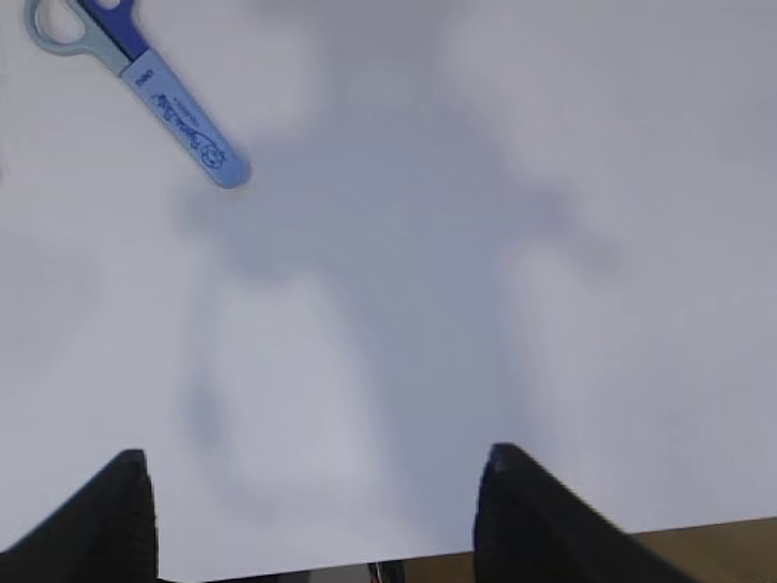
How far above or below the gripper's pointing line does the scissors sit in the in-hand camera? Use cm. Just the number. Positive means down.
-5.5
how far left-right is the scissors relative to the hand
Use cm. Just the number. Use signs: + is right.
-8.3
Estimate the distance from the camera to the scissors. Use cm. Just the number.
31.1
